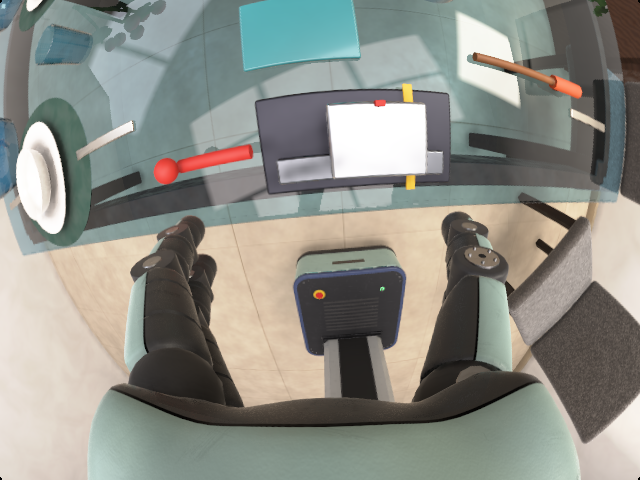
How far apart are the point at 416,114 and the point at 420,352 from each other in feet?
6.022

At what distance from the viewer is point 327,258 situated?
1.066 meters

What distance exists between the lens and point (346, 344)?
106.6 cm

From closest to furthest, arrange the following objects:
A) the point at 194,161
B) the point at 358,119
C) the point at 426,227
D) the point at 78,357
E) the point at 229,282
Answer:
the point at 358,119
the point at 194,161
the point at 426,227
the point at 229,282
the point at 78,357

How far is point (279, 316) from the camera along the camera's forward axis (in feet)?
4.609

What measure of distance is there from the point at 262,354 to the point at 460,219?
176.0 centimetres

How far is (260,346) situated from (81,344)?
86.44 inches

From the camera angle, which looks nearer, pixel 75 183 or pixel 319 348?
pixel 75 183

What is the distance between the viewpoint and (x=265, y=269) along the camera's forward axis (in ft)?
4.114

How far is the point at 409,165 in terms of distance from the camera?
0.724 feet

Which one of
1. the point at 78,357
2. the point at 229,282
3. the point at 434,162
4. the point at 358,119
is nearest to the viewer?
the point at 358,119

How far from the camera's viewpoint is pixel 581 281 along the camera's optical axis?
69.6 cm

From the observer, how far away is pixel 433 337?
6.8 cm

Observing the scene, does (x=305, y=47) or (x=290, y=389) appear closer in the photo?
(x=305, y=47)

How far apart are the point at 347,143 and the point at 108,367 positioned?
3409 millimetres

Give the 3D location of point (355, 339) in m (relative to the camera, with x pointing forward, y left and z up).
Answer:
(1.088, -0.172, -0.483)

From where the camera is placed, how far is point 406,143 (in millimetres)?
211

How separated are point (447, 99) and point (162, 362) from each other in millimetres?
338

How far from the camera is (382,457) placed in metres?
0.019

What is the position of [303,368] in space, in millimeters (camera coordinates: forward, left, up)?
(1654, 126, -983)

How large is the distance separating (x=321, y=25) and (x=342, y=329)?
1.127 m

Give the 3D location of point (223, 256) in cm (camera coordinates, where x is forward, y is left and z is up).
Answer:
(122.2, 52.1, -8.9)
